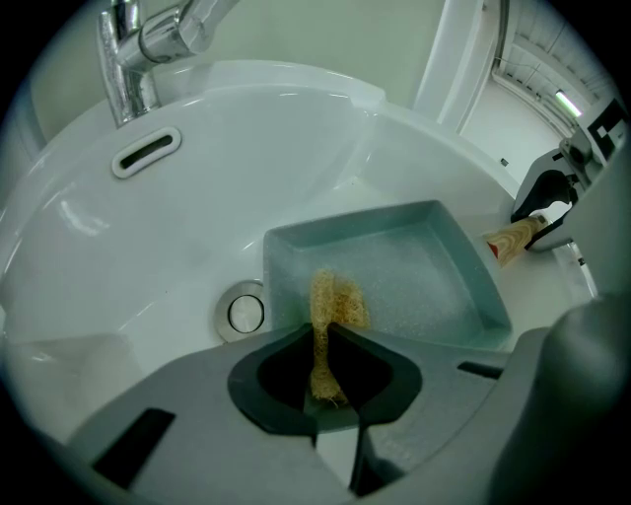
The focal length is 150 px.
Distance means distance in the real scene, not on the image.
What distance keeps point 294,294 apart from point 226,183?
0.380 feet

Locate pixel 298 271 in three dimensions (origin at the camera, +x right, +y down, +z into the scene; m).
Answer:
(-0.019, 0.020, 0.145)

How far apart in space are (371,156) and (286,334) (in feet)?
0.888

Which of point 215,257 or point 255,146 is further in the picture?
point 215,257

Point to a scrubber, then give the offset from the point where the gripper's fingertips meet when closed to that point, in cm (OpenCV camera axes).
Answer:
(335, 301), offset (0.7, -1.3, 0.6)

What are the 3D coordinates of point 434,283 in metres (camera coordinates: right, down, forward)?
(0.122, 0.033, 0.130)

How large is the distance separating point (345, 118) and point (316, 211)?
0.135 m

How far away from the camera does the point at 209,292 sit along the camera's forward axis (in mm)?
122

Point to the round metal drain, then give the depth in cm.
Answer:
(244, 312), 12.3 cm

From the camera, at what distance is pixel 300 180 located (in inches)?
6.66

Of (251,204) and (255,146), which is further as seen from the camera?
(251,204)

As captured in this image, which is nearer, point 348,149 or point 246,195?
point 246,195

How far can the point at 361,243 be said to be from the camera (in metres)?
0.158

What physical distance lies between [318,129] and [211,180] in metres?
0.130

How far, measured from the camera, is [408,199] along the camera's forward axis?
0.215 meters

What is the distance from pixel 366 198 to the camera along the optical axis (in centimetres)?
21.6

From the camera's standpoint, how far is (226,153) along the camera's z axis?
0.098 metres

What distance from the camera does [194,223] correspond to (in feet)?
0.354

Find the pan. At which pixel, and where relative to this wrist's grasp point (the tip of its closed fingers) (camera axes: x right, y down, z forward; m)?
[414,275], offset (0.092, -0.029, 0.026)

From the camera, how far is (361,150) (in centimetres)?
20.8
